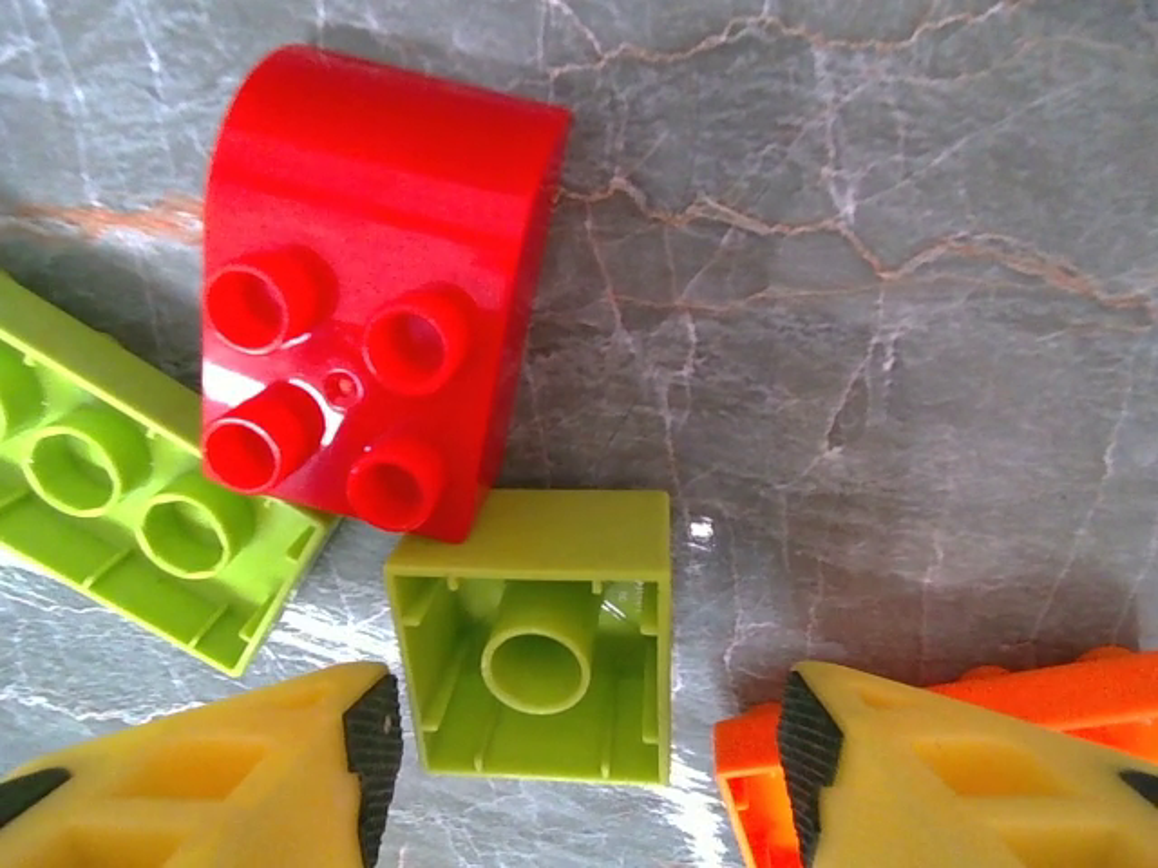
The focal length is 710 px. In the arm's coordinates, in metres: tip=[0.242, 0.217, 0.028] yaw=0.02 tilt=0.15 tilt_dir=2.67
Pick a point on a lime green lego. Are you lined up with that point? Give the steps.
Lime green lego: pixel (532, 624)
Where the gripper would land: (589, 694)
Offset right in the picture ≈ -0.006 m
Offset up in the picture ≈ 0.016 m
Picture right, in the arm's axes = (cos(yaw), sin(yaw)) = (cos(0.02), sin(0.02)) = (1.000, 0.020)
Picture up, in the arm's axes = (-sin(yaw), cos(yaw)) = (-0.020, 1.000)
Move = offset right * picture right + offset up * picture up = -0.006 * (1.000, 0.020) + 0.016 * (-0.020, 1.000) = (-0.006, 0.016) m
Goal = tip + move = (0.242, 0.217) + (-0.006, 0.016) = (0.236, 0.233) m
Length of the move = sqrt((-0.006)^2 + 0.016^2) = 0.017 m
Lined up (within 0.02 m)? 0.017 < 0.02, so yes
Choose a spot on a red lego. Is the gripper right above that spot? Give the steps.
Red lego: pixel (380, 198)
Where the gripper would land: (589, 694)
Offset right in the picture ≈ -0.019 m
Offset up in the picture ≈ 0.062 m
Picture right, in the arm's axes = (cos(yaw), sin(yaw)) = (cos(0.02), sin(0.02)) = (1.000, 0.020)
Picture up, in the arm's axes = (-sin(yaw), cos(yaw)) = (-0.020, 1.000)
Move = offset right * picture right + offset up * picture up = -0.019 * (1.000, 0.020) + 0.062 * (-0.020, 1.000) = (-0.020, 0.062) m
Goal = tip + move = (0.242, 0.217) + (-0.020, 0.062) = (0.222, 0.279) m
Length of the move = sqrt((-0.020)^2 + 0.062^2) = 0.065 m
Lined up (within 0.02 m)? 0.065 >= 0.02, so no
